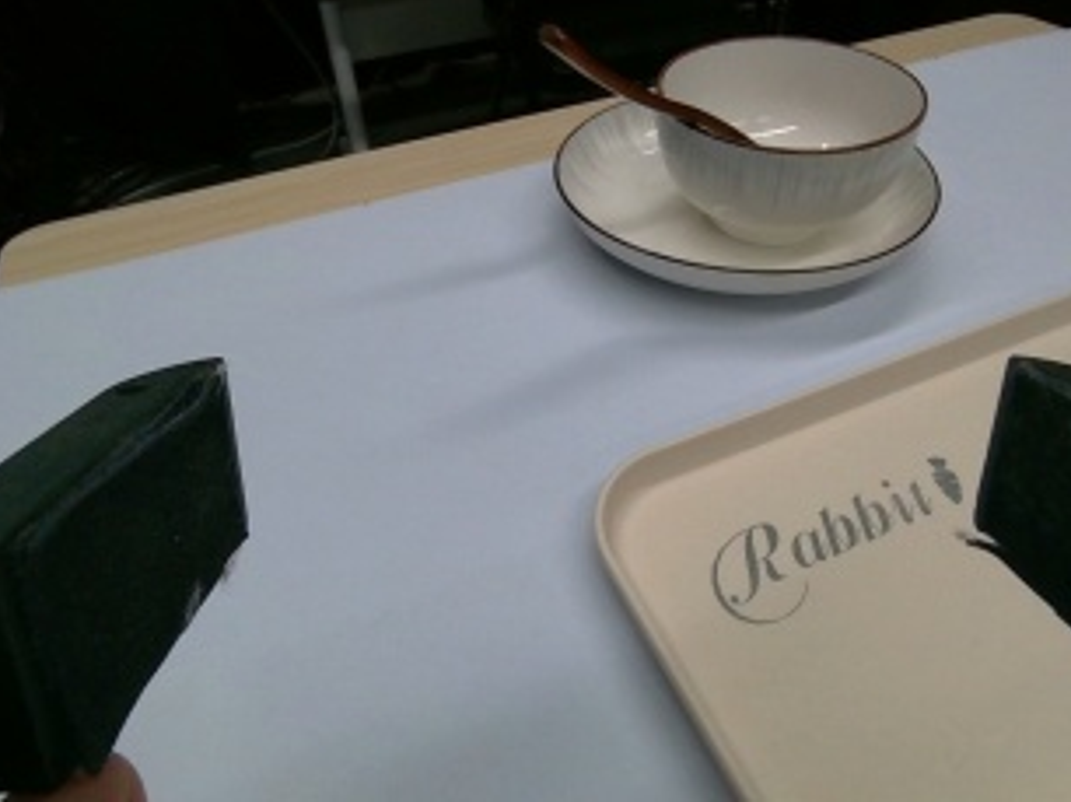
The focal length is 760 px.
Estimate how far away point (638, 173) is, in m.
0.407
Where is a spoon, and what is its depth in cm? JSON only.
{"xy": [684, 110], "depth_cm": 30.2}
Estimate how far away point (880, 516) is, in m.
0.253
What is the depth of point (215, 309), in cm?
35.1
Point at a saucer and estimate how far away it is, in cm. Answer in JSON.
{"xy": [635, 215], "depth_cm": 38.2}
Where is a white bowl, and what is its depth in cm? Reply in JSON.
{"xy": [817, 96], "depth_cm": 36.9}
